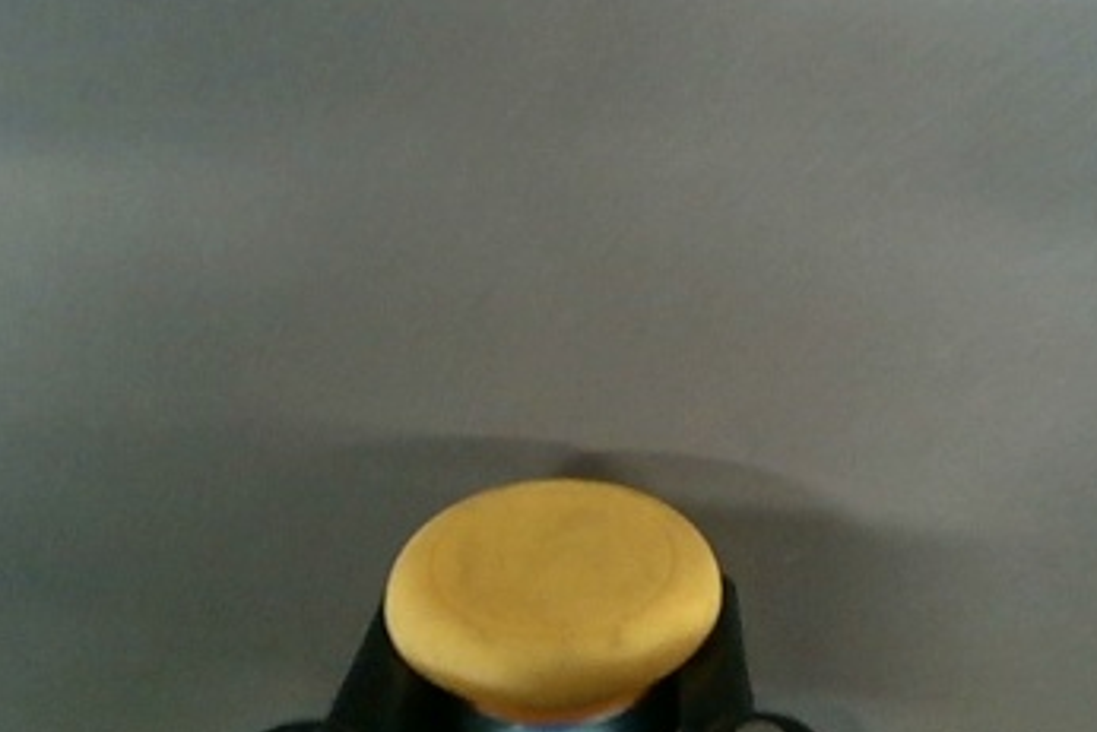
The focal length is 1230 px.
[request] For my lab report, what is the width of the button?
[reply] 4.0 centimetres.
